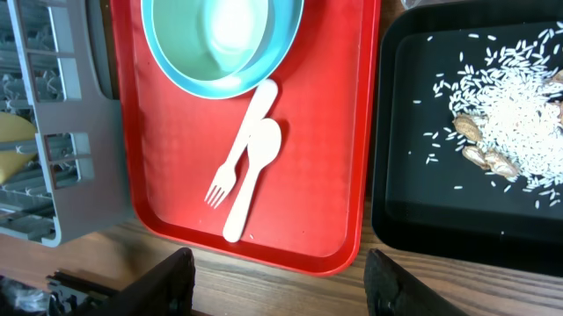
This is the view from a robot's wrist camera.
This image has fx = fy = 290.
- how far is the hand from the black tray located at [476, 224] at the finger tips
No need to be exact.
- 23cm
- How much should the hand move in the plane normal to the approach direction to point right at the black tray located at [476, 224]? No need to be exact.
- Right: 17cm, down: 8cm
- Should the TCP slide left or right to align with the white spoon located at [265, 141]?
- Left
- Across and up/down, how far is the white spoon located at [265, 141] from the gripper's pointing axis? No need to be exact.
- Left: 2cm, down: 4cm
